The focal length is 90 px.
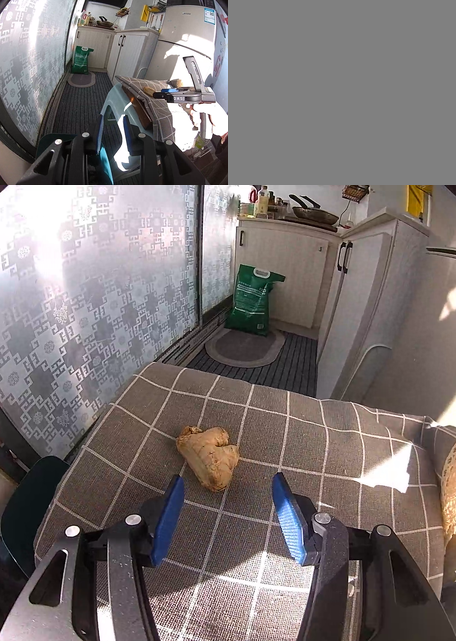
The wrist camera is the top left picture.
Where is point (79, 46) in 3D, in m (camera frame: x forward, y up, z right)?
(1.186, 0.681, -0.515)

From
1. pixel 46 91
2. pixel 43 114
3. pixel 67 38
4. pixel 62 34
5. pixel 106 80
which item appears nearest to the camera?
pixel 43 114

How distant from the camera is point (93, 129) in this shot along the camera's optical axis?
3.58 inches

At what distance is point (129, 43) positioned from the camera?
2.560 feet

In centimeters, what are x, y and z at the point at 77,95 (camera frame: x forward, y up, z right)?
(88.7, -2.7, -37.2)

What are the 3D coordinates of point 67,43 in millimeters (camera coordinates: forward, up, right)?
(795, 531, -495)

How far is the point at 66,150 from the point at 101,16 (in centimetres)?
154.0

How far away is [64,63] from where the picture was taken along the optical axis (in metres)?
0.89

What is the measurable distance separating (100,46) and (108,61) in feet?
0.97

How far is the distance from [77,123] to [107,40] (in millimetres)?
1220

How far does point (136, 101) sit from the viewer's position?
0.711 ft

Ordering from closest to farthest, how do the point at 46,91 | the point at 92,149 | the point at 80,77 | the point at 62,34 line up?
the point at 92,149 < the point at 46,91 < the point at 62,34 < the point at 80,77

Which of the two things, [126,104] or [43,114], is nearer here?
[126,104]

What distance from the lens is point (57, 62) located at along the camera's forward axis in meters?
0.64

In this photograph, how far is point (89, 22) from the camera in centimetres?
113.8

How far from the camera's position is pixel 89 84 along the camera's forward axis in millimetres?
1107

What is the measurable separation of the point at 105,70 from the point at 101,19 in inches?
34.33

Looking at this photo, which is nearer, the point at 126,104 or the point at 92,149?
the point at 92,149

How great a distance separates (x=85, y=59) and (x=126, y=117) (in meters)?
1.33

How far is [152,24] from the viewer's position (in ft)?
3.60

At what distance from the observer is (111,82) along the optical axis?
1.28 m

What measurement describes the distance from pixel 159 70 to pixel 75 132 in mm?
683

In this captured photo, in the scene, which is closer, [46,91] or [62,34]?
[46,91]
